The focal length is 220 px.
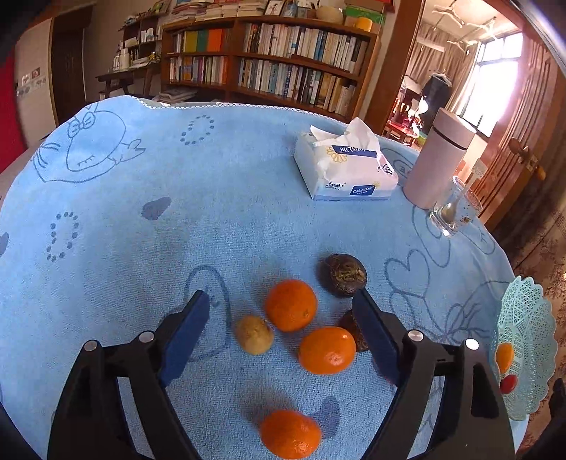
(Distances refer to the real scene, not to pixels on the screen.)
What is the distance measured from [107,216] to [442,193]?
44.9cm

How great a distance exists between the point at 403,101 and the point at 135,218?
313.7 centimetres

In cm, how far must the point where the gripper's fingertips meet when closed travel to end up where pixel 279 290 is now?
2.0

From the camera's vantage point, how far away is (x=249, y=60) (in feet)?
3.42

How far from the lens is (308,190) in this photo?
0.27 meters

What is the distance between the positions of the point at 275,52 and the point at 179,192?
1.25 meters

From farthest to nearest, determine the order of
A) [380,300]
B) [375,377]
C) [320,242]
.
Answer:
1. [320,242]
2. [380,300]
3. [375,377]

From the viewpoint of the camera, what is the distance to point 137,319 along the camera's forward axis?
13.7 centimetres

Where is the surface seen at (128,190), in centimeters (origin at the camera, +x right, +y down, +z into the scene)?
(-18.2, -5.1, 21.2)

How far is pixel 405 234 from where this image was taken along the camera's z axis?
0.25 meters

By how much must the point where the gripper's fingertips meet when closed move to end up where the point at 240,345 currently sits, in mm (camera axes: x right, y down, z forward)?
(-28, 44, 6)

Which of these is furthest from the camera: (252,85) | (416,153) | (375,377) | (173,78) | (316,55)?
(173,78)

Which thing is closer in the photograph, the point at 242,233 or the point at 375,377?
the point at 375,377

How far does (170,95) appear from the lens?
136.6 cm

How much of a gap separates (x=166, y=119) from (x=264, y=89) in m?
1.10

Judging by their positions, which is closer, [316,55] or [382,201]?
[382,201]

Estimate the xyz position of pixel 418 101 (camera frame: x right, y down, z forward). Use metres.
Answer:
(1.785, -1.708, 2.019)

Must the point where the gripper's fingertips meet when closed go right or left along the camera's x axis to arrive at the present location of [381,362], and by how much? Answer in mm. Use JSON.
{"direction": "right", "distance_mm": 42}

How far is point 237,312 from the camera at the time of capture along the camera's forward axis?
16.1 centimetres

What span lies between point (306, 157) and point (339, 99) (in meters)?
0.99

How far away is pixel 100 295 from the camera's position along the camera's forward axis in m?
0.14

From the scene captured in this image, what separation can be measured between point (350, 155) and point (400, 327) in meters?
0.22

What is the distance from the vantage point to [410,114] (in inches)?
88.61

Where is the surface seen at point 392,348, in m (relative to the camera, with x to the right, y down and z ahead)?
(0.042, 0.044, 0.066)

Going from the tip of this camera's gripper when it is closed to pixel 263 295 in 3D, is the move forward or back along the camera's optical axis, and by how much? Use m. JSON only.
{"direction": "forward", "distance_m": 0.043}

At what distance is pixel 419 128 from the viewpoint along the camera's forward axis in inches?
102.87

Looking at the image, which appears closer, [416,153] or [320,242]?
[320,242]
